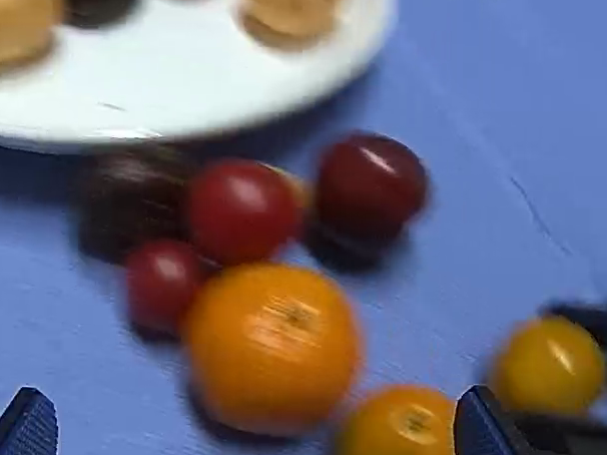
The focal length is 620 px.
**Estimate the glossy red tomato located at (245, 216)'s real width, not how big it looks in the image. Measure in mm. Roughly is fine. Number only.**
31

**Could you tell me how far apart the glossy red tomato located at (245, 216) and the white plate located at (179, 67) really are? Measure in mm. Roughly is fine. Number only.**
106

**Please tell me whether the white plate located at (179, 67) or the glossy red tomato located at (245, 216) is farther from the camera.**
white plate

